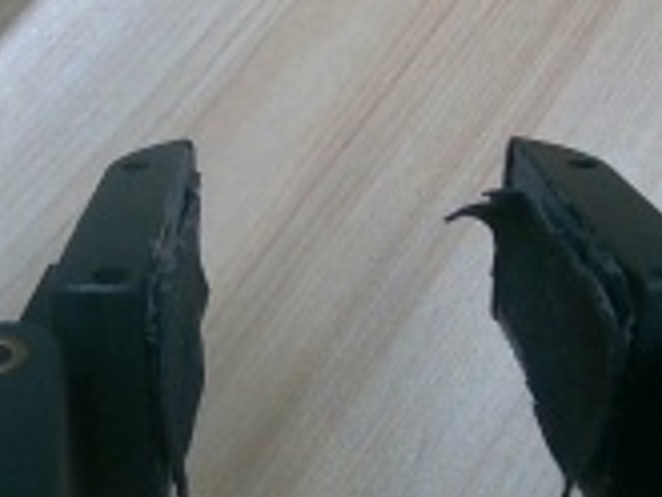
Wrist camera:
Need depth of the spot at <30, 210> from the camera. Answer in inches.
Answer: 6.0in
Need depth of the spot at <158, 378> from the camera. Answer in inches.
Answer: 3.1in
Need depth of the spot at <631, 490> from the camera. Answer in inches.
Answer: 3.3in
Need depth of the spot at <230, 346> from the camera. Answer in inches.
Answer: 6.1in
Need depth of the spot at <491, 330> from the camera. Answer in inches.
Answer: 6.4in
